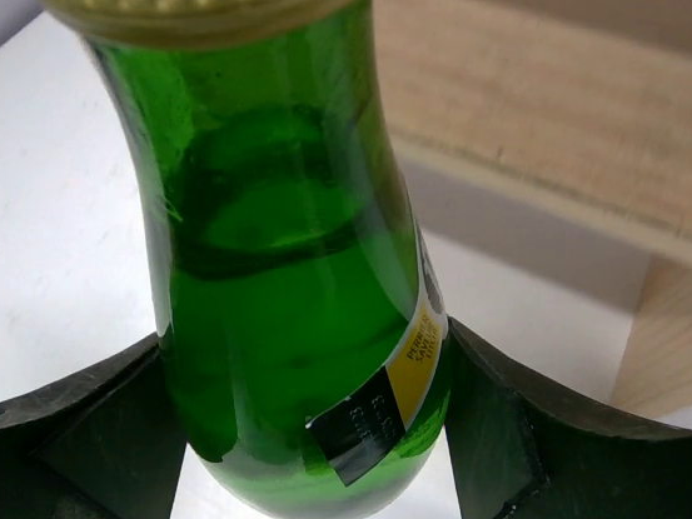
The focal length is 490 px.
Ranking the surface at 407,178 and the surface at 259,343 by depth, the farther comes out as the surface at 407,178.
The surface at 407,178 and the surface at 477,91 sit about 24 cm from each other.
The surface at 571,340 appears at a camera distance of 39 cm.
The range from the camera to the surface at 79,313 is 42 cm.
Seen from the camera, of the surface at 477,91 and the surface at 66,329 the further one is the surface at 66,329.
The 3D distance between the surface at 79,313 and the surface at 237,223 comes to 40 cm.
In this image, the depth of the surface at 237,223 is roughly 8 cm.
